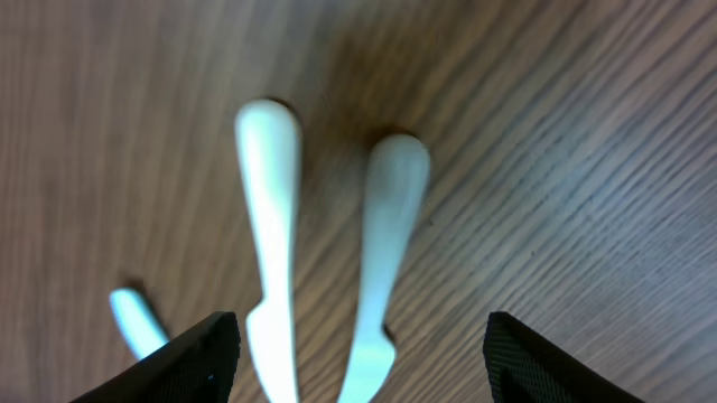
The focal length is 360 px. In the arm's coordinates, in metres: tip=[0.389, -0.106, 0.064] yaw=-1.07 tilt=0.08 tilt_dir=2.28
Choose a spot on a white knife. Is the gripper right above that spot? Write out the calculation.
White knife: at (399, 160)
Where the gripper would land: (368, 218)
Offset right in the image ~ 0.011 m
Offset up in the image ~ 0.026 m
Image right, in the arm's axes = (cos(yaw), sin(yaw)) = (cos(-1.07), sin(-1.07)) = (0.480, -0.877)
Image up, in the arm's axes = (-sin(yaw), cos(yaw)) = (0.877, 0.480)
Move = offset right * image right + offset up * image up = 0.011 * (0.480, -0.877) + 0.026 * (0.877, 0.480) = (0.028, 0.003) m
Goal = tip + move = (0.389, -0.106) + (0.028, 0.003) = (0.417, -0.103) m
Distance to move = sqrt(0.028**2 + 0.003**2) = 0.028 m
Lined up (within 0.02 m)? 0.028 >= 0.02, so no
